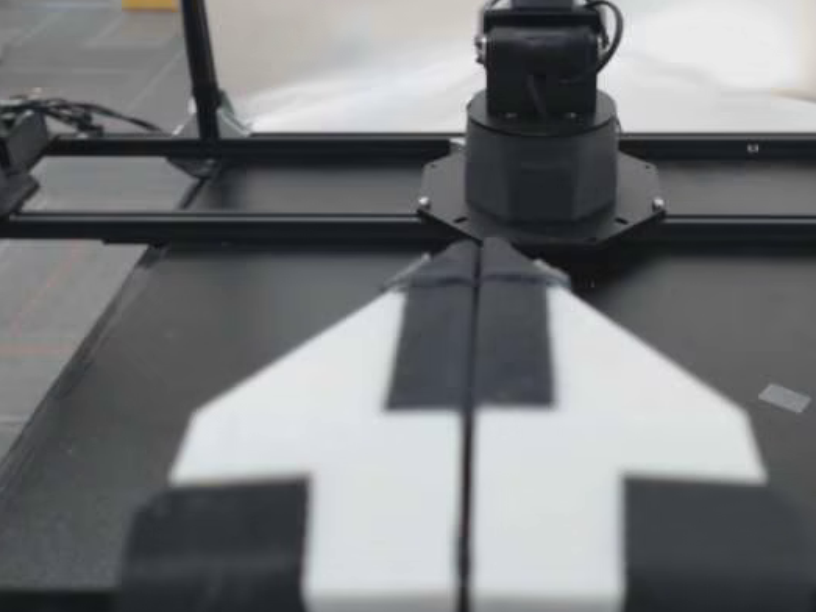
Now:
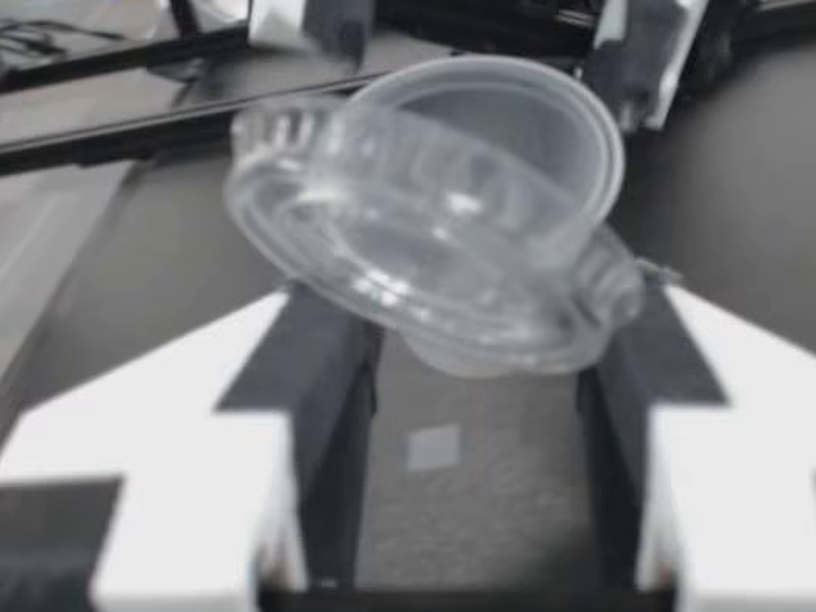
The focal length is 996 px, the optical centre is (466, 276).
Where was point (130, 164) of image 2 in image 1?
[146, 248]
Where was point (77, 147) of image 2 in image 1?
[108, 226]
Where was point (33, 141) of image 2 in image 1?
[69, 215]
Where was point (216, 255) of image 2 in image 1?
[206, 349]
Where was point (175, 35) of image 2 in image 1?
[197, 136]
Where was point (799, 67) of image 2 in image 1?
[681, 277]
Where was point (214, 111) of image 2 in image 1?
[221, 220]
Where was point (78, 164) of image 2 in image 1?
[103, 240]
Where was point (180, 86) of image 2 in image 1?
[194, 181]
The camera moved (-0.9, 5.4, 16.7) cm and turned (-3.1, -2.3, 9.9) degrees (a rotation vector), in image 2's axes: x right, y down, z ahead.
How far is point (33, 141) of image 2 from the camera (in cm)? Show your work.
In image 1: (69, 215)
Lens distortion: small
With the camera's turn undone = (69, 215) rotated by (3.1, 2.3, -9.9) degrees = (104, 227)
Shift in y = 227 - 141 = 86 px
Pixels from centre = 227 - 276 = -49 px
Depth = (focal length · move down - pixels from centre · move ahead) / shift = (996 · 5.4 - (-49) · 16.7) / 86 = (5378.4 - (-818.3)) / 86 = 6196.7 / 86 = 72.1 cm
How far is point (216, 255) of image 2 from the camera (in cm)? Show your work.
In image 1: (206, 349)
Lens distortion: small
With the camera's turn undone = (206, 349) rotated by (3.1, 2.3, -9.9) degrees = (260, 334)
Shift in y = 334 - 255 = 79 px
Pixels from centre = 334 - 276 = 58 px
Depth = (focal length · move down - pixels from centre · move ahead) / shift = (996 · 5.4 - 58 · 16.7) / 79 = (5378.4 - 968.6) / 79 = 4409.8 / 79 = 55.8 cm
